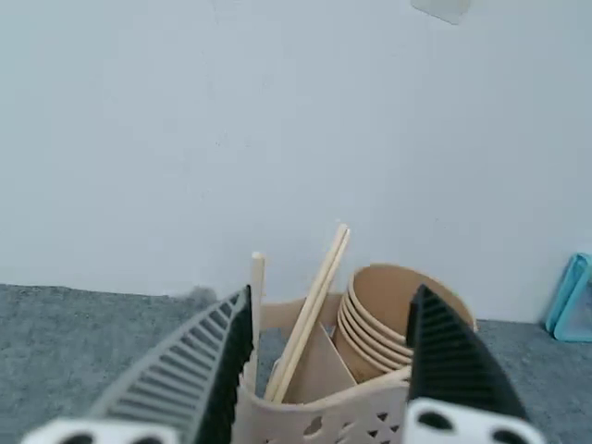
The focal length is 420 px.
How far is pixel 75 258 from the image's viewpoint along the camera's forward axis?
0.447 metres

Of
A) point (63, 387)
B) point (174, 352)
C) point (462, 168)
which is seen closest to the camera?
point (174, 352)

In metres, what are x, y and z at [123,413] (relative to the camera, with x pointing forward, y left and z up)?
(0.077, 0.031, -0.035)

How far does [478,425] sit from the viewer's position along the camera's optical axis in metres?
0.072

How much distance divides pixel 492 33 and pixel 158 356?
0.390 metres

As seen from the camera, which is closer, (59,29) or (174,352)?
(174,352)

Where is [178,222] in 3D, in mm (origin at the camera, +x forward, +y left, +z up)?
(441, 123, 2)

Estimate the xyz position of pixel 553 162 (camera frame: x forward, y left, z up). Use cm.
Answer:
(43.3, -26.7, 6.4)

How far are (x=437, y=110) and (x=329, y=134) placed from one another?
0.345ft

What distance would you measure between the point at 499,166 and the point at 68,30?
0.416m

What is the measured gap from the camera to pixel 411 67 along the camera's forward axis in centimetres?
37.9

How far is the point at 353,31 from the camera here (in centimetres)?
35.9

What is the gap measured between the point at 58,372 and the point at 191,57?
0.283 metres

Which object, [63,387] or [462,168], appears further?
[462,168]

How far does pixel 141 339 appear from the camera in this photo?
0.385 metres

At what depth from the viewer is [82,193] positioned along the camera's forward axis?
0.412 m

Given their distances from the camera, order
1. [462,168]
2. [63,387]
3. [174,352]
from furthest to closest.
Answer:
1. [462,168]
2. [63,387]
3. [174,352]

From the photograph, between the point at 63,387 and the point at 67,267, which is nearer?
the point at 63,387

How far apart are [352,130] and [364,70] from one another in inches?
2.22

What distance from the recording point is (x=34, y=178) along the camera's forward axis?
39.8cm

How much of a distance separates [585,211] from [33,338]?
0.570 meters

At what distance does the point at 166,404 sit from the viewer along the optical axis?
80mm

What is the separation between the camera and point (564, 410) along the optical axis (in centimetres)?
41.7
